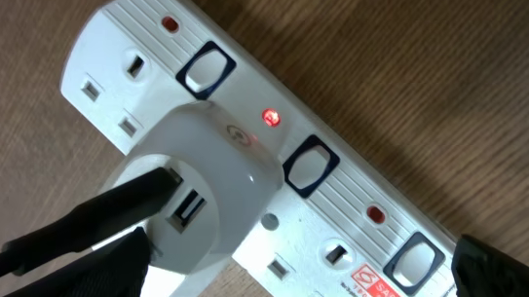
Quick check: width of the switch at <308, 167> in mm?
roughly 11 mm
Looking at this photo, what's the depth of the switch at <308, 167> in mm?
roughly 119 mm
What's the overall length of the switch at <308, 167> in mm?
roughly 18 mm
